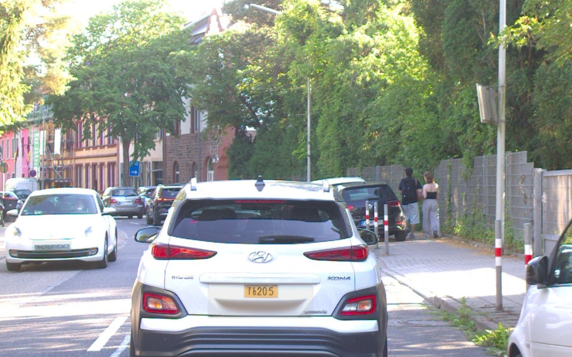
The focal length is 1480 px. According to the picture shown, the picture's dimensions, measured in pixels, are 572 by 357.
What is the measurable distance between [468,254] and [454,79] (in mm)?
10704

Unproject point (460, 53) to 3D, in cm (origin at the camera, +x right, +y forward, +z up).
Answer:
(373, 3192, 266)

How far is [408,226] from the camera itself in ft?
113

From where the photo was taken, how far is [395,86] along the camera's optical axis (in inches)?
1762

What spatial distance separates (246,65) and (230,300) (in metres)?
66.2

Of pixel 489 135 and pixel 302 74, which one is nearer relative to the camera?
pixel 489 135

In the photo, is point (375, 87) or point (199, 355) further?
point (375, 87)

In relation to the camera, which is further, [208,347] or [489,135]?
[489,135]

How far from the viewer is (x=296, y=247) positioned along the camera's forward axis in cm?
969

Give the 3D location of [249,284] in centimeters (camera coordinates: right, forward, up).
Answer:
(-23, 965, -69)

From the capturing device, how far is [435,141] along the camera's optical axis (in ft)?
128

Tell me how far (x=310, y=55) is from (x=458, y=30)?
29892 millimetres

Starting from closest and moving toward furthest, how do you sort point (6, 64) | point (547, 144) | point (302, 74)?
1. point (547, 144)
2. point (6, 64)
3. point (302, 74)

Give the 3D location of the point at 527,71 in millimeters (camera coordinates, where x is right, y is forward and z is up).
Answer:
(4874, 30072, 2141)

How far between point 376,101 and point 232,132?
1202 inches

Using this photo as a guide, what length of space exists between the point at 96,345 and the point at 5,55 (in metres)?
23.3

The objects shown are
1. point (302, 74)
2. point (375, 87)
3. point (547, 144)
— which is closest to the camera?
point (547, 144)

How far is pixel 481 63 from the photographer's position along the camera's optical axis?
33174 millimetres

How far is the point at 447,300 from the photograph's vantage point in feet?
61.7

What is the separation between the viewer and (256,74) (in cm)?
6981

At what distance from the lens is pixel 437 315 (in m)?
17.6

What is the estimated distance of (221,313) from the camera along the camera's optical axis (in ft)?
31.6

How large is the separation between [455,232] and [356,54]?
50.3ft
